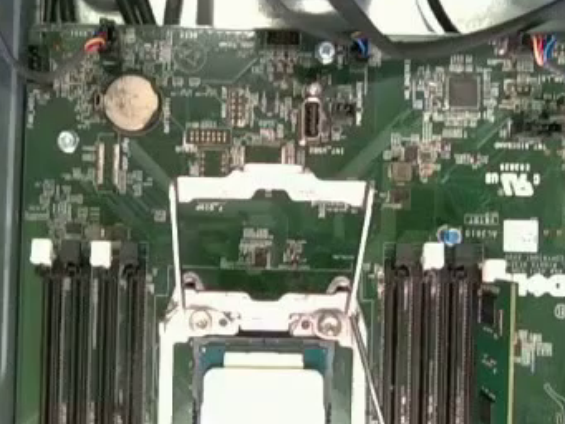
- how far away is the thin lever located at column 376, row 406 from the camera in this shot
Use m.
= 0.239
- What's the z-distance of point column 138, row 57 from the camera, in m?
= 0.240
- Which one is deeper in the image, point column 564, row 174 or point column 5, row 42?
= point column 564, row 174
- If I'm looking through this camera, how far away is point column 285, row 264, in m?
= 0.243
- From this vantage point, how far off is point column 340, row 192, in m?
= 0.243
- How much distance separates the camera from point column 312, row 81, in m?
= 0.244
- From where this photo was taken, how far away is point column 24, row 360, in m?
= 0.235
